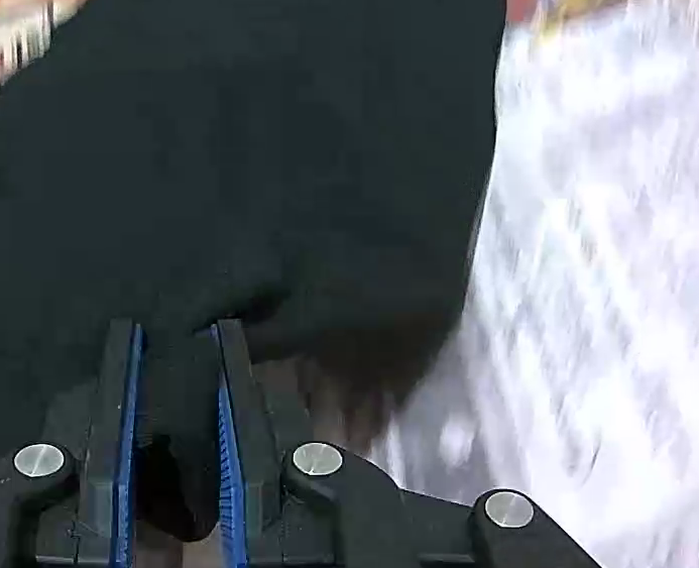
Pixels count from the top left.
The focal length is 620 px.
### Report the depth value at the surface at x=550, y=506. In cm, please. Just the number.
17.7

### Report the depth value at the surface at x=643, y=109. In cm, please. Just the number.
25.6

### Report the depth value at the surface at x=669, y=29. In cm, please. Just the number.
29.0

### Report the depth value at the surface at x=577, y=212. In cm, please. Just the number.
23.0

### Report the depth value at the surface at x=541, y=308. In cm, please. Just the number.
21.3

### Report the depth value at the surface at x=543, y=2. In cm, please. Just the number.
30.9

